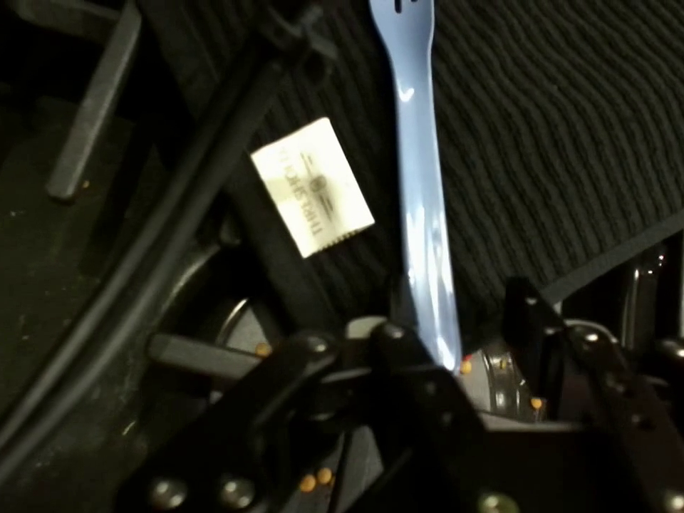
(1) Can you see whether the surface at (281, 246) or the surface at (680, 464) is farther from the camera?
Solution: The surface at (281, 246)
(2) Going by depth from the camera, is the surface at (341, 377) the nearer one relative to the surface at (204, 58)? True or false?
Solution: True
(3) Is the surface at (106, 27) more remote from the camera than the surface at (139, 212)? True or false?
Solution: False
